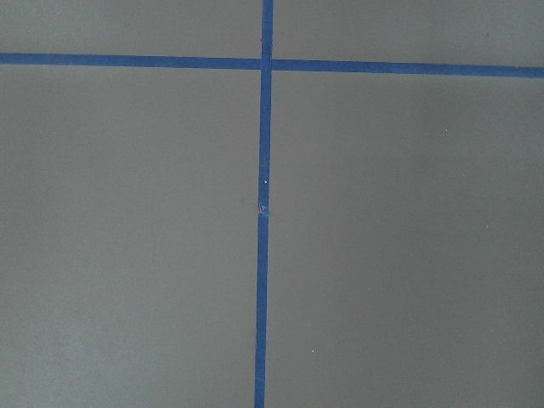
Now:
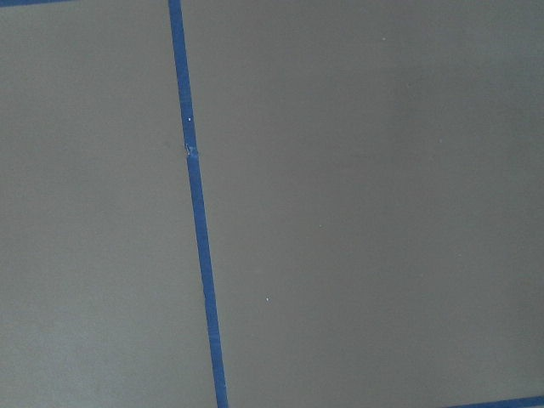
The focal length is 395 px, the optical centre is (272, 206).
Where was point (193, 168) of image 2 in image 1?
[262, 225]
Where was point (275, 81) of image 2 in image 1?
[346, 157]
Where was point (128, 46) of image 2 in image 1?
[221, 112]
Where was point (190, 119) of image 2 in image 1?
[266, 182]
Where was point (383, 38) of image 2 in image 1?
[446, 131]
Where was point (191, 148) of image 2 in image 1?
[263, 207]
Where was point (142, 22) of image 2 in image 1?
[235, 93]
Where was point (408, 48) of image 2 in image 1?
[467, 141]
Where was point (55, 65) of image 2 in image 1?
[154, 121]
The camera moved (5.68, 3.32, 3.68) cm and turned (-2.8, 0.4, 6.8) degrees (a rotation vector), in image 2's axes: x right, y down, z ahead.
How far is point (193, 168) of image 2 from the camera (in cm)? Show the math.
Match in image 1: (262, 225)
Lens distortion: small
Without the rotation = (262, 225) rotated by (2.8, -0.4, -6.8) degrees = (260, 207)
Shift in x = 260 − 193 = 67 px
Pixels from centre = 260 − 272 = -12 px
Depth = (focal length × move right − pixels from centre × move ahead) / shift = (395 × 5.68 − (-12) × 3.68) / 67 = (2243.6 − (-44.16)) / 67 = 2287.76 / 67 = 34.1 cm
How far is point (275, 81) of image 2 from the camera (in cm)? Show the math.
Match in image 1: (346, 157)
Lens distortion: small
Without the rotation = (346, 157) rotated by (2.8, -0.4, -6.8) degrees = (336, 129)
Shift in x = 336 − 275 = 61 px
Pixels from centre = 336 − 272 = 64 px
Depth = (focal length × move right − pixels from centre × move ahead) / shift = (395 × 5.68 − 64 × 3.68) / 61 = (2243.6 − 235.52) / 61 = 2008.08 / 61 = 32.9 cm
